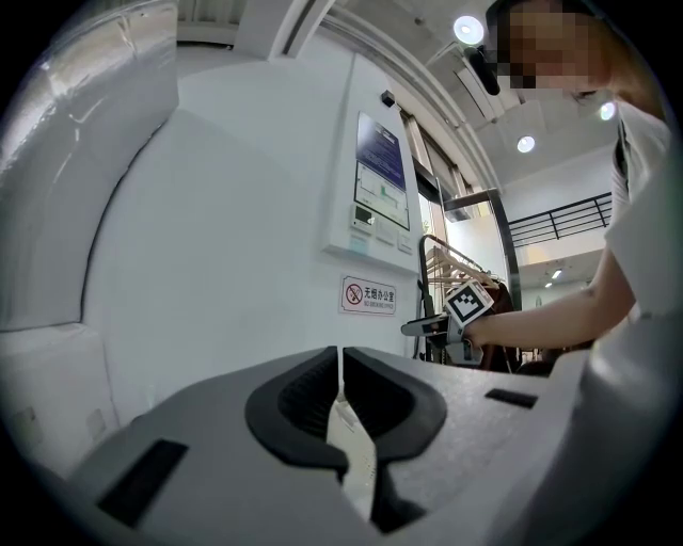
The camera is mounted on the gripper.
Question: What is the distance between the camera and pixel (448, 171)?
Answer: roughly 328.8 centimeters

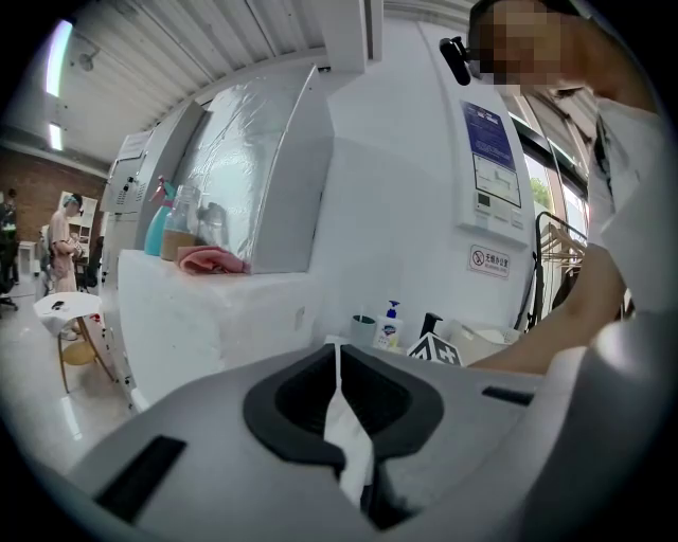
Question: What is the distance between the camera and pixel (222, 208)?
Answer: roughly 31.1 centimeters

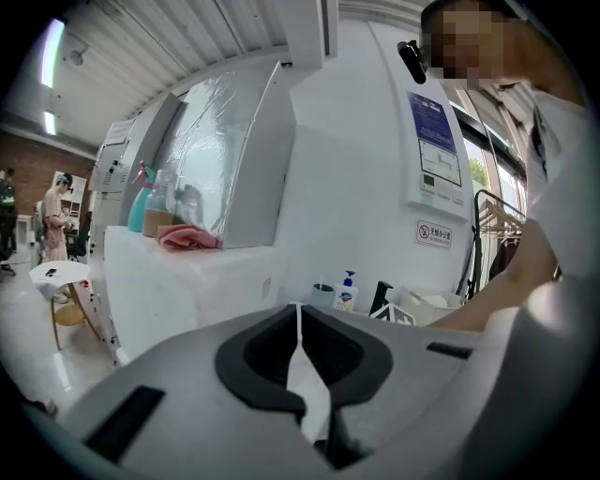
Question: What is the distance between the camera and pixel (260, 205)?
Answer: roughly 45.6 centimeters

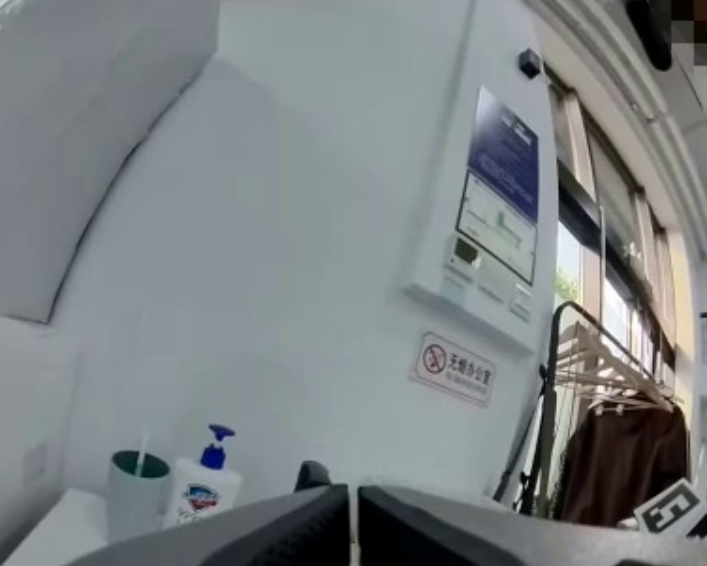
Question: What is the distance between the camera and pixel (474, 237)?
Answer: roughly 69.2 centimeters

